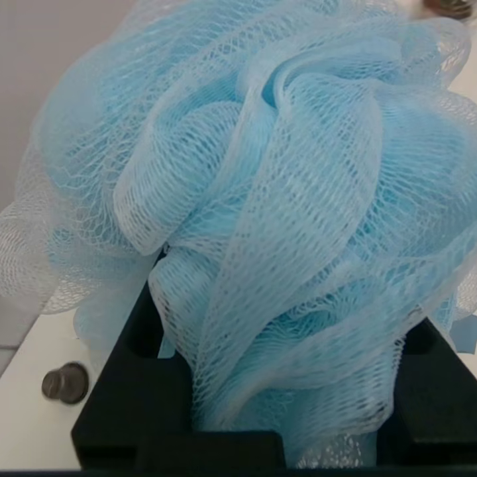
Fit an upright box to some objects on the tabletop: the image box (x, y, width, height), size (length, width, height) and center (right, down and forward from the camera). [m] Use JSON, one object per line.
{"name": "small brown metal knob", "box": [42, 362, 48, 43], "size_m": [0.031, 0.023, 0.031], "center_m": [-0.144, 0.122, 0.355]}

